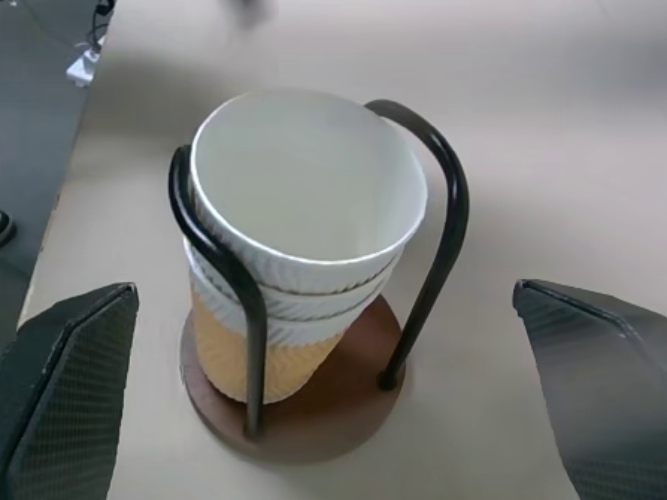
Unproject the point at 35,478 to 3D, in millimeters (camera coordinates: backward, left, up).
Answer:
(-59, 31, -24)

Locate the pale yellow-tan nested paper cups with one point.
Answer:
[303,239]

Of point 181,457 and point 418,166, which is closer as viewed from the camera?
point 418,166

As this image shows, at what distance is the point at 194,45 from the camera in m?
0.40

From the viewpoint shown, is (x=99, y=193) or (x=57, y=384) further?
(x=99, y=193)

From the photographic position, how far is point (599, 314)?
0.08 m

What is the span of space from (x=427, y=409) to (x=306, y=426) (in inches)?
2.13

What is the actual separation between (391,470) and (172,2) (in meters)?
0.36

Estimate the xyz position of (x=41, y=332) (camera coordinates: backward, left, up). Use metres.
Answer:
(-0.073, 0.038, -0.011)

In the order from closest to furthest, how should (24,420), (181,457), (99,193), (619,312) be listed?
(24,420), (619,312), (181,457), (99,193)

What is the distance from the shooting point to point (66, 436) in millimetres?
67

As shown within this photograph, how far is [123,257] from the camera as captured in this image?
0.29m

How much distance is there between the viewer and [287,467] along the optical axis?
241 millimetres

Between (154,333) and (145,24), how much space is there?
0.25m

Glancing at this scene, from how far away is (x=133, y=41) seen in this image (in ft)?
1.31

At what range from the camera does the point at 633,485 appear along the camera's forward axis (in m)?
0.07

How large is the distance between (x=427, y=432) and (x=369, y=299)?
9.7 cm

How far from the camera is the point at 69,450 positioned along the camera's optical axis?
6.7cm
